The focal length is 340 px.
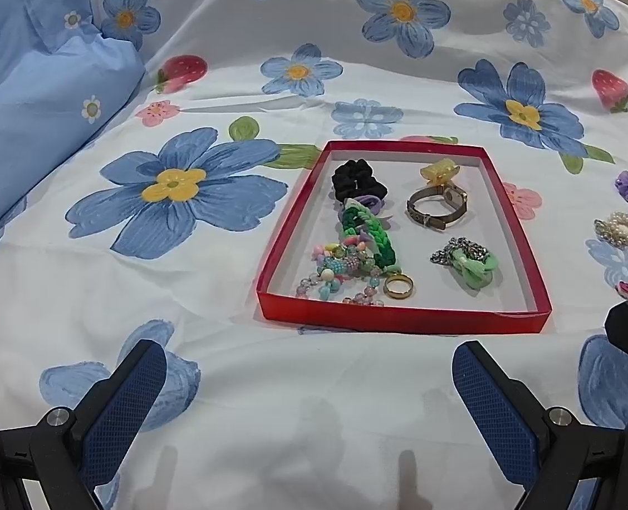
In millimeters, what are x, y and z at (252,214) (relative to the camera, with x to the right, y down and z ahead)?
(-63, -41, 346)

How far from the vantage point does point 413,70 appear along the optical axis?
54.7 cm

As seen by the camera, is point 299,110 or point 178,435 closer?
point 178,435

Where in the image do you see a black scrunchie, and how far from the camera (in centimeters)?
[356, 177], 37.8 centimeters

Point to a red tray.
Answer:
(403, 318)

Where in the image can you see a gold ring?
(398,285)

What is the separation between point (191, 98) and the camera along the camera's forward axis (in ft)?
1.80

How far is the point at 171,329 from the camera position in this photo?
0.627 feet

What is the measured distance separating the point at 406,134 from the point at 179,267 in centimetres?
36.5

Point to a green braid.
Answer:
(370, 236)

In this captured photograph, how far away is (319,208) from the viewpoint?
0.35m

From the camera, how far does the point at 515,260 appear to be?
0.876 feet

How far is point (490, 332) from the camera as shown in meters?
0.20

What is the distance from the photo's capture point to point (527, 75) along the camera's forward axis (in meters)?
0.52

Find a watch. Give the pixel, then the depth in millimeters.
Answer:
(436, 208), 345 millimeters

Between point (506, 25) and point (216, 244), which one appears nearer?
point (216, 244)

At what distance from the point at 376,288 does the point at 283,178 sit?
19.6 centimetres

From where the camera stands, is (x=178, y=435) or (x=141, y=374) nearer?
(x=141, y=374)

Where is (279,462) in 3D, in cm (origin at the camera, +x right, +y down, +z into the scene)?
(-1.5, 9.4, 13.5)

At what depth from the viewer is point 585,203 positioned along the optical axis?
33.8 centimetres

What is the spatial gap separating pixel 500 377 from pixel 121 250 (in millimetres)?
333

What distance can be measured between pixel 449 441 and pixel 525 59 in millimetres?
702
